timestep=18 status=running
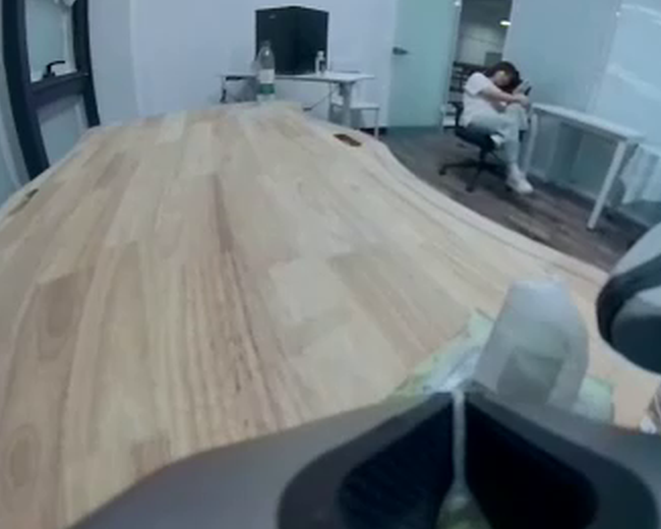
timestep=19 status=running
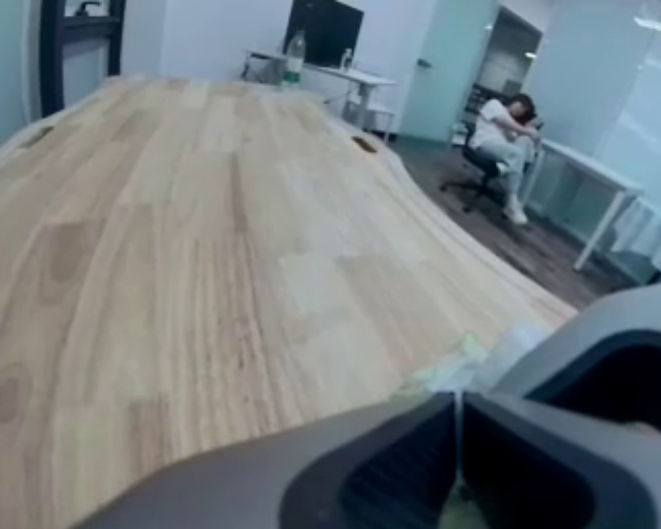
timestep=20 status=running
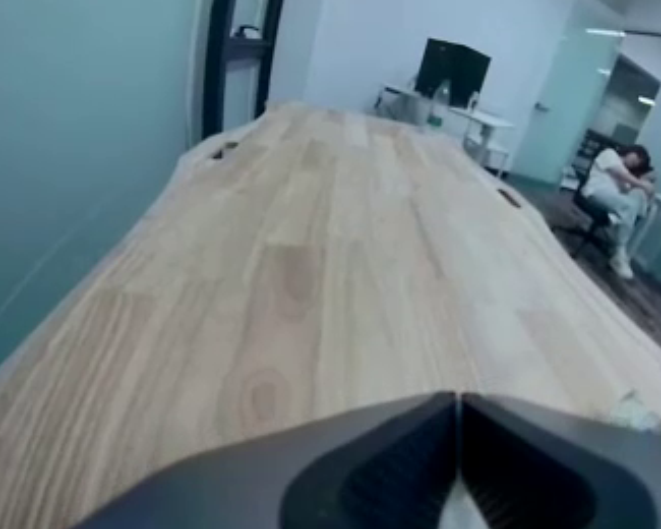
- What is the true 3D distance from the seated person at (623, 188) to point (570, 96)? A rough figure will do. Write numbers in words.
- One hundred ninety-three centimetres.
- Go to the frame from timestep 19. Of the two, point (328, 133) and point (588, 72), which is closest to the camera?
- Point (328, 133).
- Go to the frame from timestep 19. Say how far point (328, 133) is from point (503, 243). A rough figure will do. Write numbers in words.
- One hundred ninety centimetres.
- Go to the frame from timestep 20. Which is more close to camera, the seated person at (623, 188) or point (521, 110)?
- The seated person at (623, 188).
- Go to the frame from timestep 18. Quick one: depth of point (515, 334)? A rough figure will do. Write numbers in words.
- Eleven centimetres.
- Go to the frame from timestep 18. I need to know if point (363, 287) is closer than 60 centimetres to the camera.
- Yes.
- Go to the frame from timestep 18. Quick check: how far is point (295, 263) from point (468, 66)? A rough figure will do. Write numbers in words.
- Four hundred forty-three centimetres.
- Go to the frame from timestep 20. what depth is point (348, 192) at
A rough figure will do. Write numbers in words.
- Fifty-seven centimetres.
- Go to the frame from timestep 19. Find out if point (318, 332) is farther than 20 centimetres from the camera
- Yes.
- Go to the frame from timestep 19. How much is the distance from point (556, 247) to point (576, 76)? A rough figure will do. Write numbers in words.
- One hundred ninety-four centimetres.
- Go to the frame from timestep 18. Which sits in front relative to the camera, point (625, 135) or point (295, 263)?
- Point (295, 263).
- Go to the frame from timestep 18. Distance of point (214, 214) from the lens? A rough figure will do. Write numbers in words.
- Forty-one centimetres.
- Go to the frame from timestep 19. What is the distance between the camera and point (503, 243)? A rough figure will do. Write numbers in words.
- Two hundred nine centimetres.
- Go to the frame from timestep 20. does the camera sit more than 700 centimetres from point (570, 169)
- No.
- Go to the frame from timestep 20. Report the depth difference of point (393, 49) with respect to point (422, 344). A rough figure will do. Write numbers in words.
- Two hundred forty-five centimetres.
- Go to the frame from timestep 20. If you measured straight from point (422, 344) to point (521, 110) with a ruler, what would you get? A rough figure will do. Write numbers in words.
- Three hundred ninety-four centimetres.
